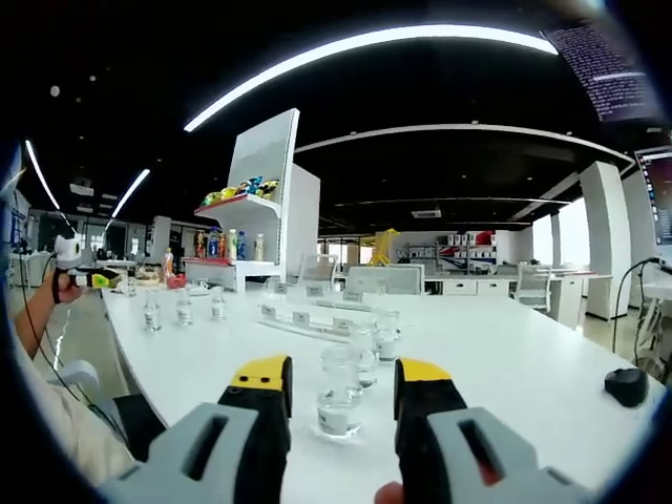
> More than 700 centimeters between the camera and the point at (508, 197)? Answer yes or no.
No.
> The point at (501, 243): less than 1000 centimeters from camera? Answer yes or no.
Yes.
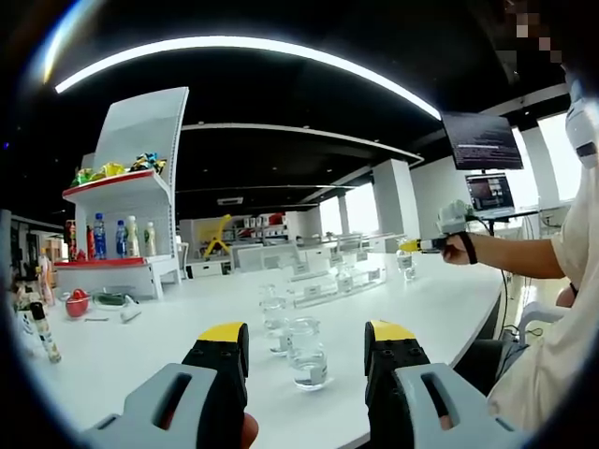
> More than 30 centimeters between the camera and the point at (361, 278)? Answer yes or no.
Yes.
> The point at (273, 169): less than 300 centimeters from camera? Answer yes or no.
No.
